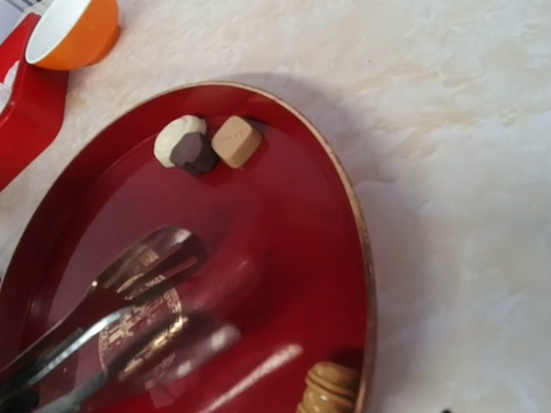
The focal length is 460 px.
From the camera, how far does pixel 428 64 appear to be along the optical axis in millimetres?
220

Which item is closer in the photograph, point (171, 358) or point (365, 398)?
point (365, 398)

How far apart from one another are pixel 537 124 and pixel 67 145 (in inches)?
15.02

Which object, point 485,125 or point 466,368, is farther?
point 485,125

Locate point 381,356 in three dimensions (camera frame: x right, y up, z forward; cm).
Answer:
(4.2, -6.0, 17.8)

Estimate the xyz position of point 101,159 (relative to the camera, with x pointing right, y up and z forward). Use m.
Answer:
(-0.130, 0.035, 0.332)

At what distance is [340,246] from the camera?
202mm

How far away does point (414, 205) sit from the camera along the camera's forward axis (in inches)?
7.70

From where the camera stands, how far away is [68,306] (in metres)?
0.306

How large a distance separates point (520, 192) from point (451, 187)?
0.029 meters

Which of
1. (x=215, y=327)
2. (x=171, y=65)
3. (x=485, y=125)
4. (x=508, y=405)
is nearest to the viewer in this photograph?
(x=508, y=405)

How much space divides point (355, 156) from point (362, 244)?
65mm

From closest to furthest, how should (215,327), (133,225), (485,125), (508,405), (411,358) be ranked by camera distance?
(508,405) → (411,358) → (485,125) → (215,327) → (133,225)

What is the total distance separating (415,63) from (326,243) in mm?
103

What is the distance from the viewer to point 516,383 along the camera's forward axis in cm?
14.7

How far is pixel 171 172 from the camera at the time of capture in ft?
0.969

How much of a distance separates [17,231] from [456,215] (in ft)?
1.268

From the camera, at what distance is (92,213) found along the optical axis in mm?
333

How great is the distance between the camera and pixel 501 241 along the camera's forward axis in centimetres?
16.9

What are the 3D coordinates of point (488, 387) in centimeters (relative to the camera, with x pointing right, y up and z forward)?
(7.6, -6.5, 15.2)

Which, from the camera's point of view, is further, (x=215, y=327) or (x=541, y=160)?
(x=215, y=327)

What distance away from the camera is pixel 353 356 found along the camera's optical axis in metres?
0.179

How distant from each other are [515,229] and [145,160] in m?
0.241
